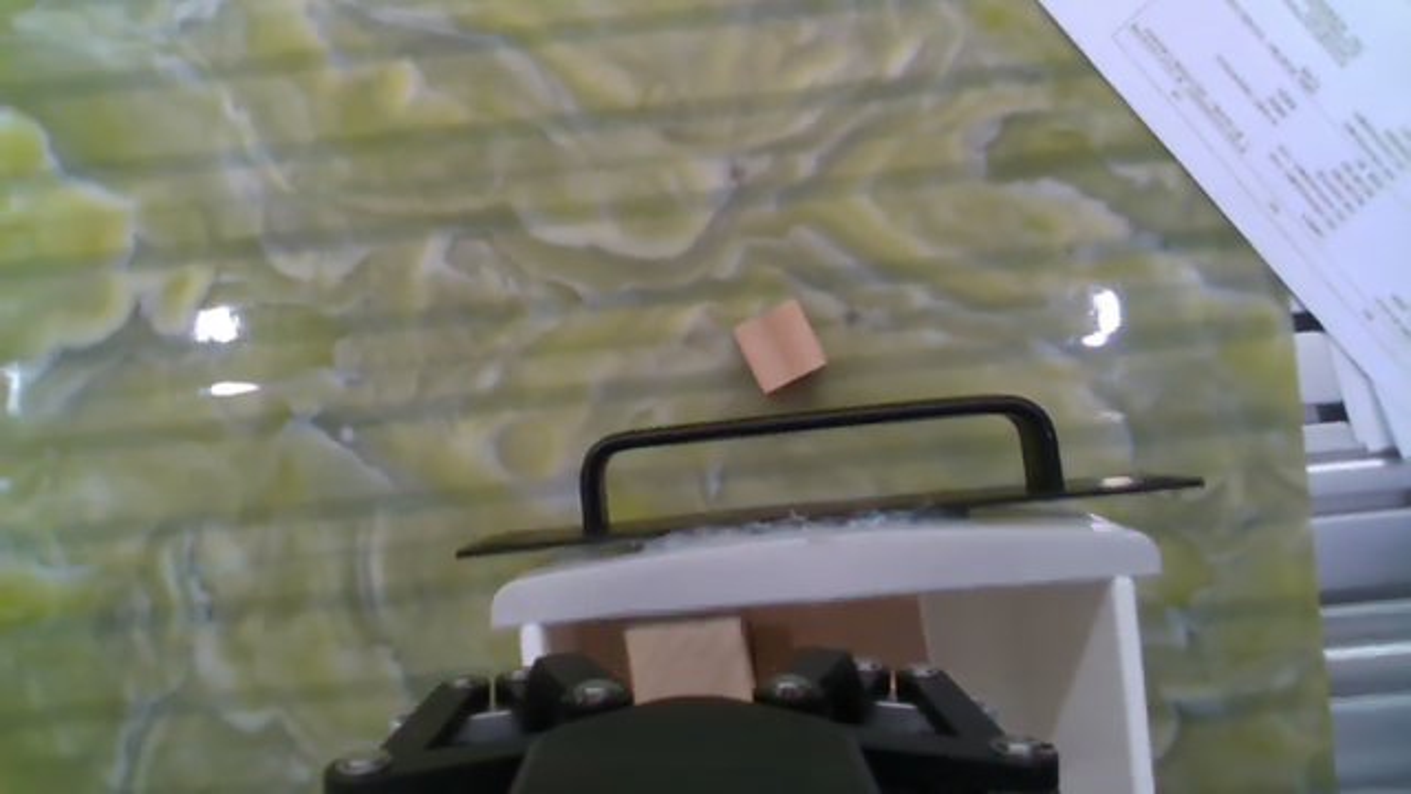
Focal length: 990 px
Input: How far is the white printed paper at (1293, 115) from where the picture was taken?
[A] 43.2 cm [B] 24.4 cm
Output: A
